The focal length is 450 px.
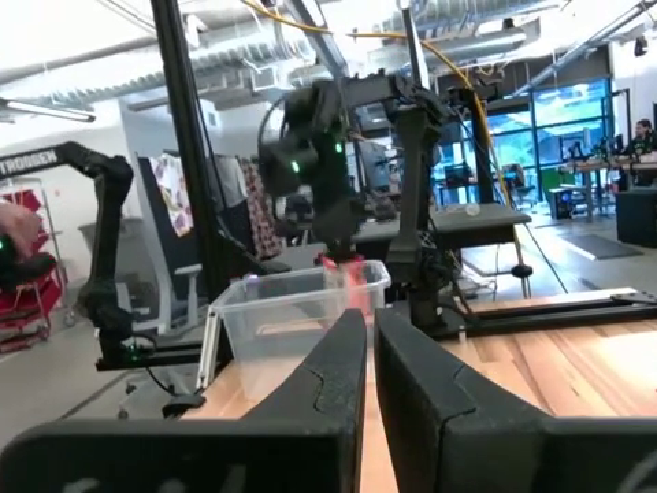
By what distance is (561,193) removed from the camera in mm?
5726

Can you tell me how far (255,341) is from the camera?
61.1 centimetres

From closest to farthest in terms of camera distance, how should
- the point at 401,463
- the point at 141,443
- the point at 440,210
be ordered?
the point at 141,443 → the point at 401,463 → the point at 440,210

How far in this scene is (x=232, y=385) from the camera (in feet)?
2.275

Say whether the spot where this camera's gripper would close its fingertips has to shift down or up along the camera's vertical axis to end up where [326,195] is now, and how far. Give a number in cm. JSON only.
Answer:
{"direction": "up", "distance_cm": 9.2}

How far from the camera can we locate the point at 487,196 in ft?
4.886

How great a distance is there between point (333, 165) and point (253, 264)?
0.865ft

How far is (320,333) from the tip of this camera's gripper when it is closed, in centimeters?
51.0

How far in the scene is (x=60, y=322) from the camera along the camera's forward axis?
477.7 cm

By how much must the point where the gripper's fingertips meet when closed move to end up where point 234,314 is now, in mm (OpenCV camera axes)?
(-138, 72, 492)

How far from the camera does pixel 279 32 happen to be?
4561mm

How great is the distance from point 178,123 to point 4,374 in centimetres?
393.5

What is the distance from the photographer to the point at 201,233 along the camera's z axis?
0.780m

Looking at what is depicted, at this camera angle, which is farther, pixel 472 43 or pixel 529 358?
pixel 472 43

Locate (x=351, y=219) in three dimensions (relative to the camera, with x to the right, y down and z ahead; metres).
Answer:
(0.032, -0.038, 0.628)

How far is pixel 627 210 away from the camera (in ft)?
15.573

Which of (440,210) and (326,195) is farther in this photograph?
(440,210)

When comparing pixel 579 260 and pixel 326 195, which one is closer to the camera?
pixel 326 195

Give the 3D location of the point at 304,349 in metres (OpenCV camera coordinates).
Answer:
(-0.033, 0.143, 0.614)

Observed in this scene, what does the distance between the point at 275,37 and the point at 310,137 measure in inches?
177.11

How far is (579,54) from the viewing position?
17.975 feet

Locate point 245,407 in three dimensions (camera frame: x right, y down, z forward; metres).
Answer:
(-0.115, 0.223, 0.613)

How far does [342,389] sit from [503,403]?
0.023m

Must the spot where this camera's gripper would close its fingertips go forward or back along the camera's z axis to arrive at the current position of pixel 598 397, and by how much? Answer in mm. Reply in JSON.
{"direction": "forward", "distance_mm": 391}

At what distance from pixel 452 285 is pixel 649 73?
19.741ft

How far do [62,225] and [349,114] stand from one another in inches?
207.25

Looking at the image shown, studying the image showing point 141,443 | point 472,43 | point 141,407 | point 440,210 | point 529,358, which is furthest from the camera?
point 472,43
